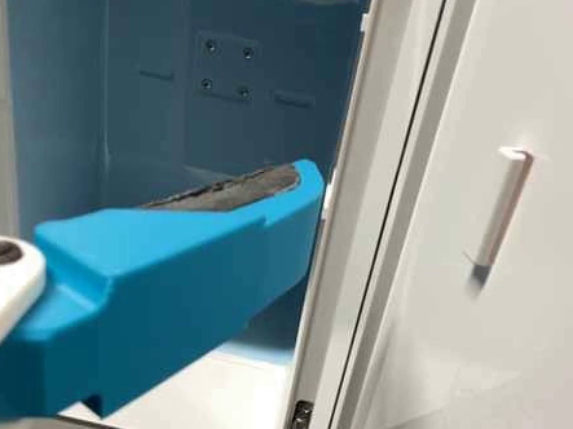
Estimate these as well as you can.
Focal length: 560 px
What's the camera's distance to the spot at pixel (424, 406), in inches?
Depth: 7.6 in.

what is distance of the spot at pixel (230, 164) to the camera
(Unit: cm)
About 48.3 cm.

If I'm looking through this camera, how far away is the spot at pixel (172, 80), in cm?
I'd estimate 46.2 cm.

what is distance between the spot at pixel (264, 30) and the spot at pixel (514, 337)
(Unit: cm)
34.6 cm or so.

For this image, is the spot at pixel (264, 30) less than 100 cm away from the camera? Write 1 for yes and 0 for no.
1

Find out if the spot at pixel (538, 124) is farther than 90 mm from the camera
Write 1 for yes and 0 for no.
1

